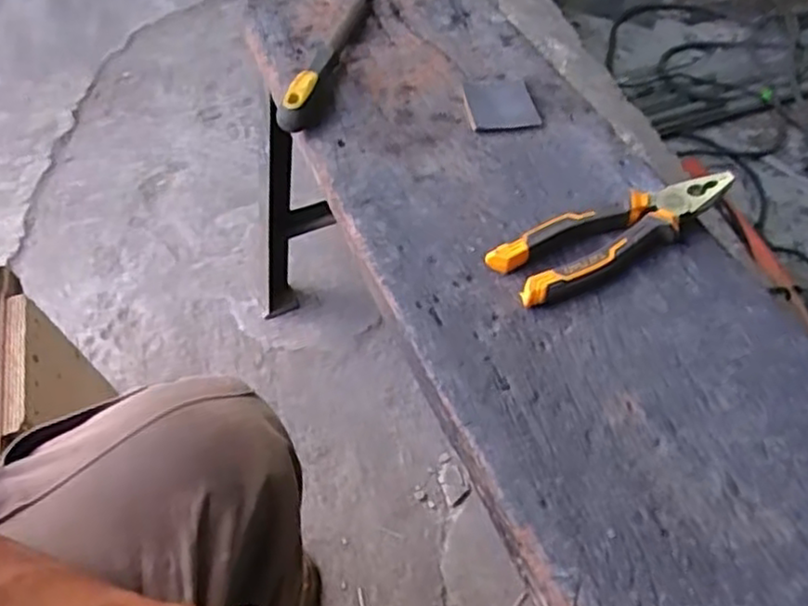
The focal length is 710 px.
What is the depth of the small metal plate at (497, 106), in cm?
63.7
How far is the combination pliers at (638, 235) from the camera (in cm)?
51.9
